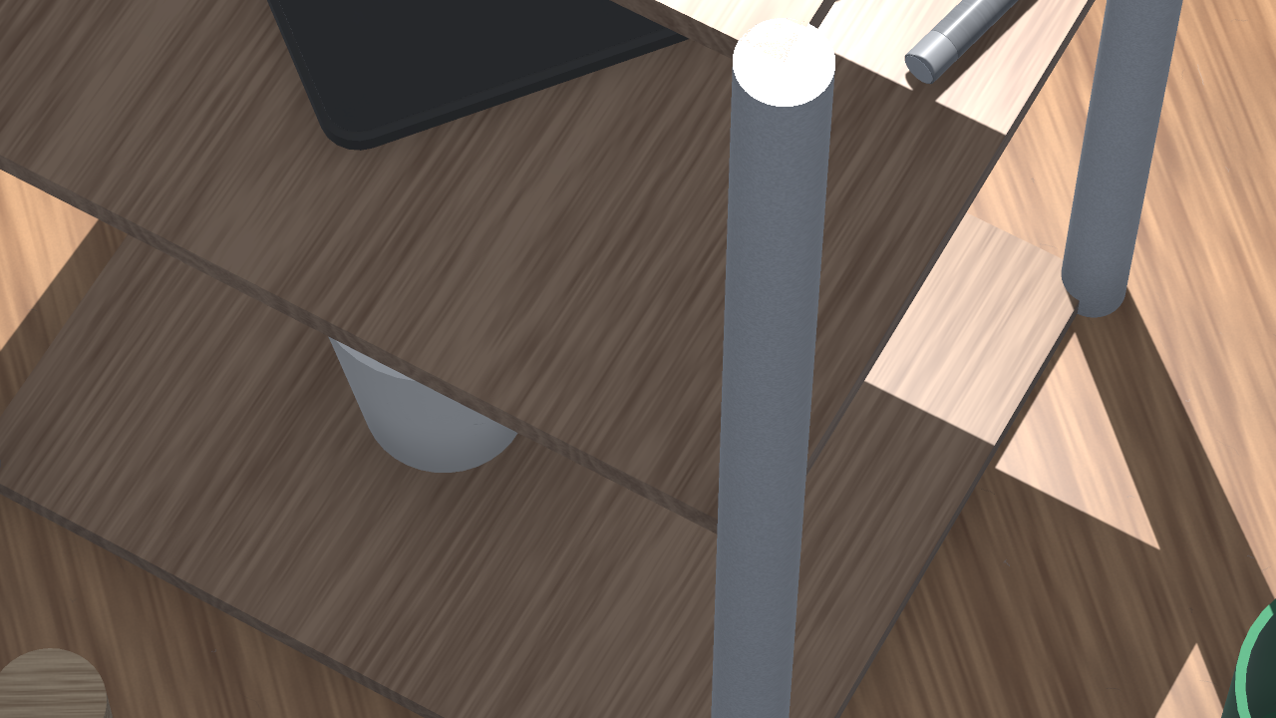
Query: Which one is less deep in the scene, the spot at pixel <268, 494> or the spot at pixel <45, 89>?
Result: the spot at pixel <45, 89>
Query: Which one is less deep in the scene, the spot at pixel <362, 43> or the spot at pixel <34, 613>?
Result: the spot at pixel <362, 43>
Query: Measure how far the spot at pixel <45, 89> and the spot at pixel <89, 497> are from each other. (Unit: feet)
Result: 0.8 feet
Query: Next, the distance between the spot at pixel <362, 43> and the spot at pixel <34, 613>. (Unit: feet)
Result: 0.9 feet
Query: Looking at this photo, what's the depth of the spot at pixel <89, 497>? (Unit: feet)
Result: 4.8 feet
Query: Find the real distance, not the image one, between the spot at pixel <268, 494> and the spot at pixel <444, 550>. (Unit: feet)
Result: 0.2 feet
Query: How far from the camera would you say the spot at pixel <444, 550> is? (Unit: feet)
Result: 4.7 feet
